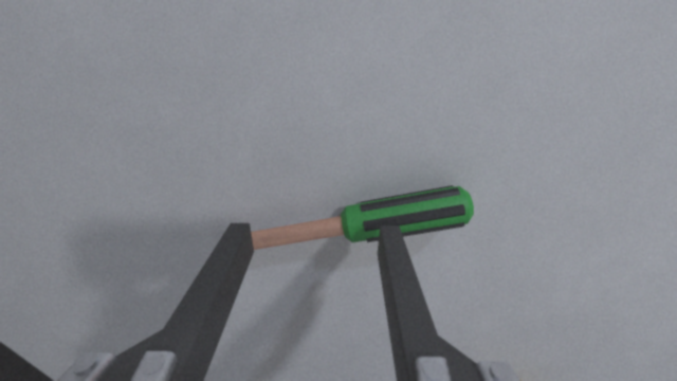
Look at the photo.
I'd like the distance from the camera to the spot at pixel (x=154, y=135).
13.0 cm.
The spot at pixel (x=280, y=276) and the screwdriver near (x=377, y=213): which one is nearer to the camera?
The screwdriver near (x=377, y=213).
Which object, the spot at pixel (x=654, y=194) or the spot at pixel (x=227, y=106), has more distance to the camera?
The spot at pixel (x=654, y=194).
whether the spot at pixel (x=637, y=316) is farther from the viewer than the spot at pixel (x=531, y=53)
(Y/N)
Y.
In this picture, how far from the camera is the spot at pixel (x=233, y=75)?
11.7 cm.
